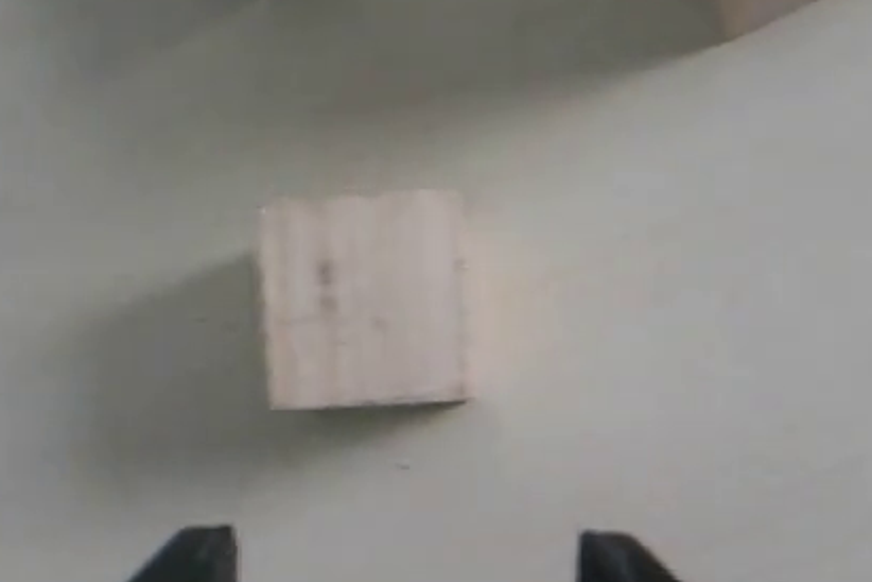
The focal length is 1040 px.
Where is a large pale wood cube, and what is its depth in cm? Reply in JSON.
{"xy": [363, 275], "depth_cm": 24.3}
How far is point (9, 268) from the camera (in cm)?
30.3
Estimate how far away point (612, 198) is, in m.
0.29
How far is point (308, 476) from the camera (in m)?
0.29
